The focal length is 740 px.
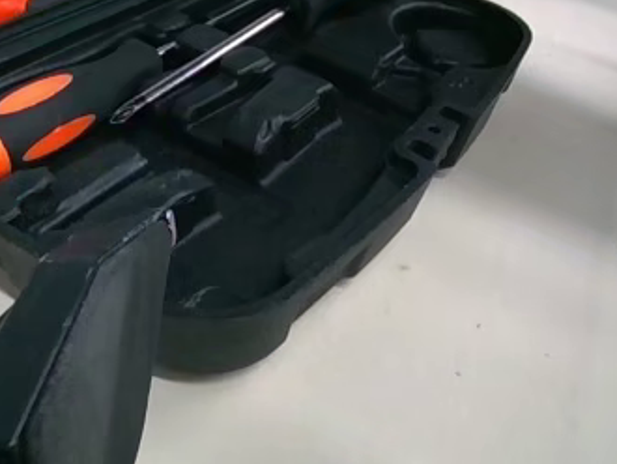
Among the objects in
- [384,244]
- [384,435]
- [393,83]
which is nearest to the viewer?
[384,435]

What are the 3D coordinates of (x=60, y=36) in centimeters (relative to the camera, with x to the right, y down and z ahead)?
(-8.6, -6.8, 25.6)

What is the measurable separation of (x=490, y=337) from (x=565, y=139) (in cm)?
12.4

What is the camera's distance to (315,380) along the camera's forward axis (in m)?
0.200

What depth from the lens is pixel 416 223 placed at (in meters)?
0.252

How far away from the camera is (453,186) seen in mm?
271

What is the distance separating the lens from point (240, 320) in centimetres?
18.3

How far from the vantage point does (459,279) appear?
9.29 inches

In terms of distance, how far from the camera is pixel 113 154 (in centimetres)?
23.2

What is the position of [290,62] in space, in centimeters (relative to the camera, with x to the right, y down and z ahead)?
(-0.7, -6.7, 28.9)

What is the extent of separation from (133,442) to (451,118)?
205 millimetres

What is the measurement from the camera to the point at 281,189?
0.788ft

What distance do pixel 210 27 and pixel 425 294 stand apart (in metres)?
0.135

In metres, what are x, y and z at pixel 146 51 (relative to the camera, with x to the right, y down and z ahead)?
(-0.058, -0.065, 0.265)

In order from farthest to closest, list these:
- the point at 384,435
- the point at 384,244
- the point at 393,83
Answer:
the point at 393,83 > the point at 384,244 > the point at 384,435

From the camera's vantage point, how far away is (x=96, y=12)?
0.273m

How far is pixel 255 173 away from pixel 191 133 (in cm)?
2.6

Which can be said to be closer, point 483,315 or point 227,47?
point 483,315

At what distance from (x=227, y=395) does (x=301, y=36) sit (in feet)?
0.533

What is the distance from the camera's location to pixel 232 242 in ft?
0.723

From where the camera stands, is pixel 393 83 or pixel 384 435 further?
pixel 393 83

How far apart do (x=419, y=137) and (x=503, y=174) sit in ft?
0.176
